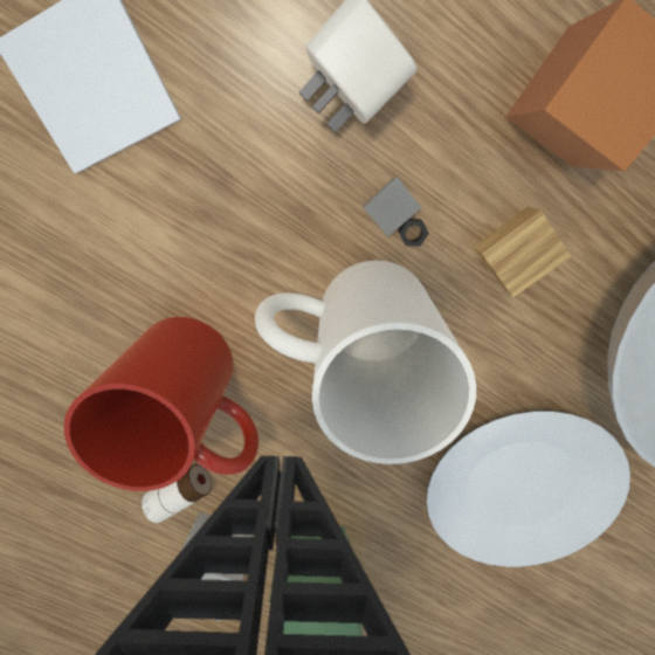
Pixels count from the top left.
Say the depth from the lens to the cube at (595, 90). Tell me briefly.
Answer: It's 8.0 inches away.
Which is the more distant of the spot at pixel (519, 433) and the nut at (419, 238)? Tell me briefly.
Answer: It's the spot at pixel (519, 433).
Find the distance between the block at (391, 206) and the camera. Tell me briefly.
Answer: Approximately 10.4 inches.
